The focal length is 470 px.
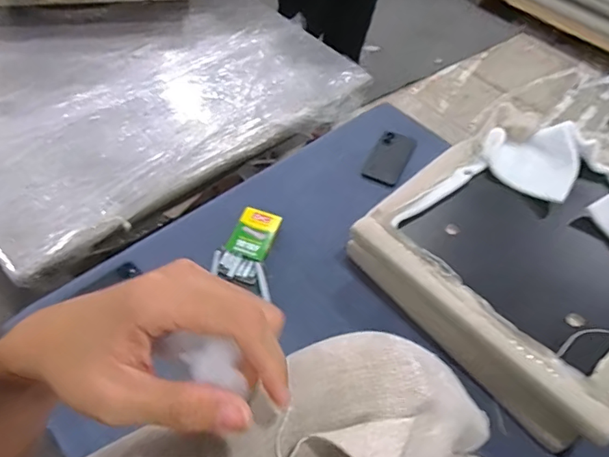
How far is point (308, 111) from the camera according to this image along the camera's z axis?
1.20 meters

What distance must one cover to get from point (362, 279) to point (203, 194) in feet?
1.48

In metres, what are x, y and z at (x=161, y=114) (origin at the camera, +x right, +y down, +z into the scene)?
(-0.358, -0.284, 1.158)

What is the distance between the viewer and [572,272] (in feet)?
2.62

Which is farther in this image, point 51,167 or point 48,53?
point 48,53

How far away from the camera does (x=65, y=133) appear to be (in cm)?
107.0

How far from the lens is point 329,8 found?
1630mm

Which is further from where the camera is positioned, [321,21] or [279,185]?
[321,21]

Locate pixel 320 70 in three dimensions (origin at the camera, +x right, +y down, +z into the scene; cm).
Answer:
(4.0, -42.2, 128.8)

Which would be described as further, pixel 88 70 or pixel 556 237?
pixel 88 70

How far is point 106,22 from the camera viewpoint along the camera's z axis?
132.7 cm

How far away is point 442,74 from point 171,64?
171.3 centimetres

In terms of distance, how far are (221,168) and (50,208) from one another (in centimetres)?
38.4

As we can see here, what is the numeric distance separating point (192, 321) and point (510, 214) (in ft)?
2.56

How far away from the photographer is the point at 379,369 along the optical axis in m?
0.23

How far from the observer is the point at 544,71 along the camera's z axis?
2536mm

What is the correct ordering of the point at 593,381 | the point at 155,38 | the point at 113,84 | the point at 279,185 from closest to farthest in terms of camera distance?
the point at 593,381 < the point at 279,185 < the point at 113,84 < the point at 155,38

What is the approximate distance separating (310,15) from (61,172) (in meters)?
1.03

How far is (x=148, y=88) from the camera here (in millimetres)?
1196

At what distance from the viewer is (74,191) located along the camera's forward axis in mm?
996

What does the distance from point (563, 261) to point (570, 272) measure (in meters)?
0.02

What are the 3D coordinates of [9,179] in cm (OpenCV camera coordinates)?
(-65.2, -10.8, 98.9)

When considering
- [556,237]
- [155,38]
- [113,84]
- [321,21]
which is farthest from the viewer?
[321,21]
